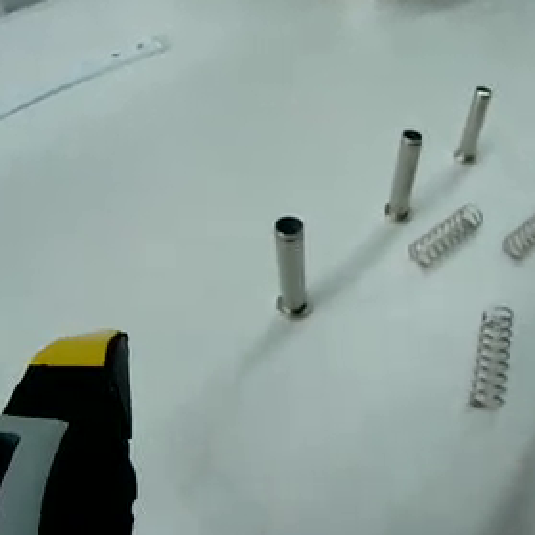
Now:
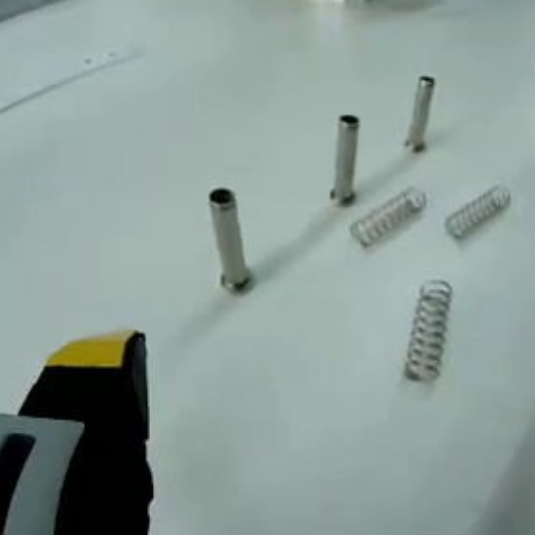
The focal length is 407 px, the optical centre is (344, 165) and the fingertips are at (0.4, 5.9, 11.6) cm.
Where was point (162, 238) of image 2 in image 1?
[209, 255]
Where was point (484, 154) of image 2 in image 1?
[532, 166]
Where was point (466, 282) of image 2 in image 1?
[525, 306]
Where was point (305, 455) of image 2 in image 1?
[374, 487]
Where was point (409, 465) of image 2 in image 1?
[475, 493]
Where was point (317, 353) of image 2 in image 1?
[382, 382]
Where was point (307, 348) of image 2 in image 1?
[372, 376]
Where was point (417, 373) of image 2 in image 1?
[484, 402]
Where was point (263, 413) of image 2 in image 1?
[330, 444]
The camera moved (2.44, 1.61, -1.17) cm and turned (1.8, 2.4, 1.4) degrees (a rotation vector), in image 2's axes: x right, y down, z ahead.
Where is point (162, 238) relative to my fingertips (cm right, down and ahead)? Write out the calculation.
Same point in image 1: (209, 255)
Lens distortion: noticeable, but triangulation still works here
Corrected for the turn = (209, 255) rotated by (-1.8, -2.4, -1.4) degrees = (191, 274)
Shift in y = 274 − 238 = 36 px
Pixels from centre = 274 − 165 = 109 px
Depth = (focal length × move down − pixels from centre × move ahead) / shift = (407 × 1.61 − 109 × (-1.17)) / 36 = (655.27 − (-127.53)) / 36 = 782.8 / 36 = 21.7 cm
Right of the camera ≈ -10.7 cm
Down from the camera ≈ 4.3 cm
From the fingertips = (right, down, depth) − fingertips = (-10.7, 4.3, 21.7) − (0.4, 5.9, 11.6) = (-11.1, -1.6, 10.1) cm
Between the fingers? no
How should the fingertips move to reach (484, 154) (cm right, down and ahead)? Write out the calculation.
Same point in image 1: (532, 166)
Lens distortion: too large to triangulate
Depth by eye ≈ 31.8 cm
Right of the camera ≈ 11.3 cm
Down from the camera ≈ -0.9 cm
From the fingertips = (right, down, depth) − fingertips = (11.3, -0.9, 31.8) − (0.4, 5.9, 11.6) = (10.9, -6.8, 20.2) cm
Between the fingers? no
